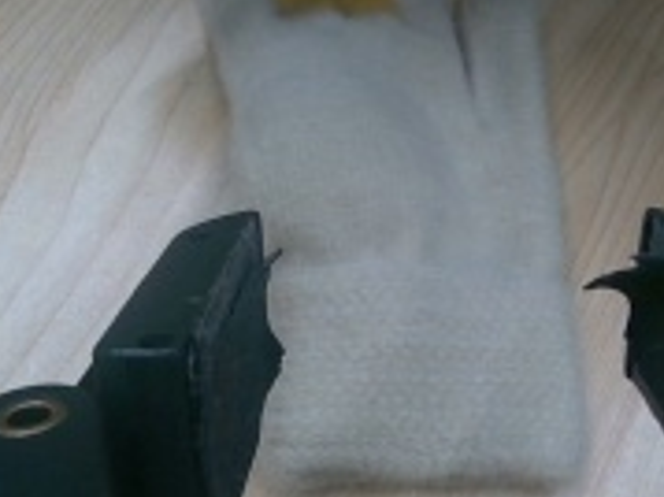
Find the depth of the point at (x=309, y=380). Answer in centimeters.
18.9 cm.
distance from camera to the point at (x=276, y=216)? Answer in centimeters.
21.3 cm.
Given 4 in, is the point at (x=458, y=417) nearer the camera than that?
Nope.
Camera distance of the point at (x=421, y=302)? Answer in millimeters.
202 mm.
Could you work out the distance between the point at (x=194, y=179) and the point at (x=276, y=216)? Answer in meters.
0.025 m.
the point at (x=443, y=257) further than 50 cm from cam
Nope.
